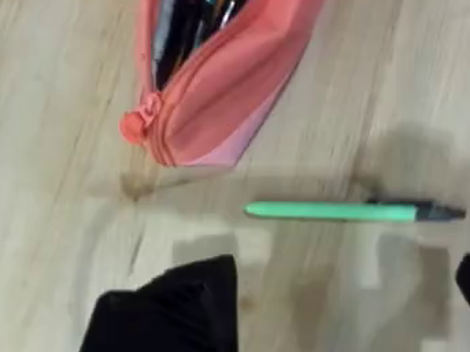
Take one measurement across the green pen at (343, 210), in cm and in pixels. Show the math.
Actual span ≈ 14.5 cm
Edge pixels: (245, 210), (462, 210)
Span in the image = 462 − 245 = 217 px
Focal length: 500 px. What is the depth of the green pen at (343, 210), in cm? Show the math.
Distance = focal length × actual span ÷ span in the image = 500 × 14.5 ÷ 217 = 33.4 cm
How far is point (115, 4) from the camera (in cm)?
36.2
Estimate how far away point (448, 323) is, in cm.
33.7
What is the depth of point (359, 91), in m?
0.35
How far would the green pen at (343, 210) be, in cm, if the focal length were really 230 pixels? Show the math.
Distance = focal length × actual span ÷ span in the image = 230 × 14.5 ÷ 217 = 15.4 cm
